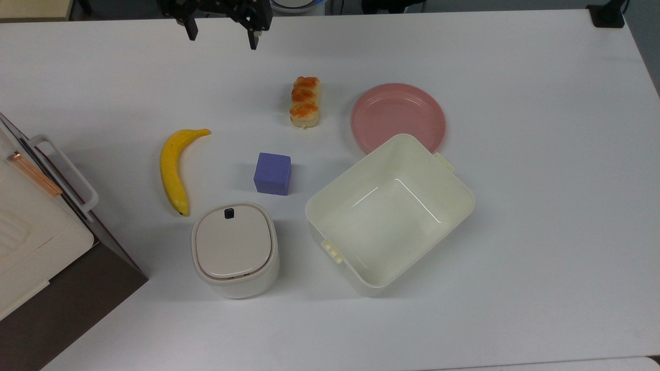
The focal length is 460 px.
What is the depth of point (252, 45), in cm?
66.7
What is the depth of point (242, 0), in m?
0.62
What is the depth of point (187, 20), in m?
0.65
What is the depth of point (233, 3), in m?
0.60
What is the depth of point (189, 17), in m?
0.65
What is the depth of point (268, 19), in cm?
63.2
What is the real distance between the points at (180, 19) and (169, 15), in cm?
1.5
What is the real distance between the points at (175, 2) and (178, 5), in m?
0.007
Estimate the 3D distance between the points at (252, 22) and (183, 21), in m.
0.10
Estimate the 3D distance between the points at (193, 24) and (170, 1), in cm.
4.3
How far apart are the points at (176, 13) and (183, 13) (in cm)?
1.6
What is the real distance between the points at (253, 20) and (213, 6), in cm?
5.6
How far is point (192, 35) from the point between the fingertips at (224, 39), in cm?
4.6
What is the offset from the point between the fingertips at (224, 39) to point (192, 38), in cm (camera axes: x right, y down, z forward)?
-4.5, 0.0, -0.8
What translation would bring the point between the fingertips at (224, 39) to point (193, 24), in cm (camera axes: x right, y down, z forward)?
-4.1, -1.8, -1.3
